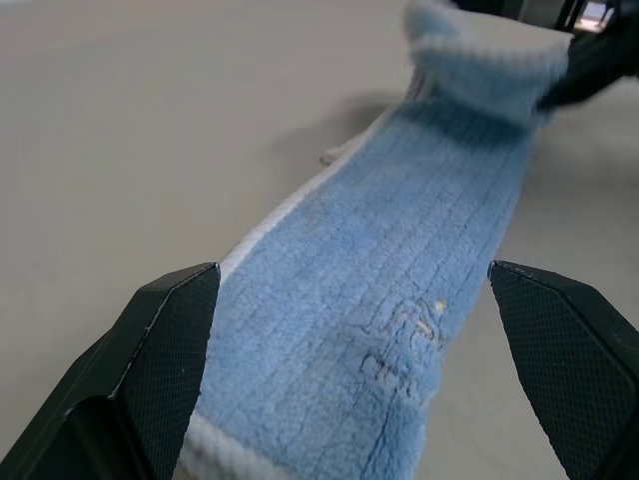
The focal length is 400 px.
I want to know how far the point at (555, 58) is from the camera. 0.225 m
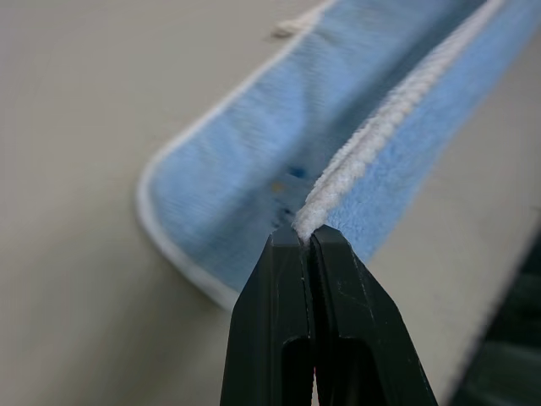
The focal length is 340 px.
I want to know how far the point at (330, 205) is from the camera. 0.097 m
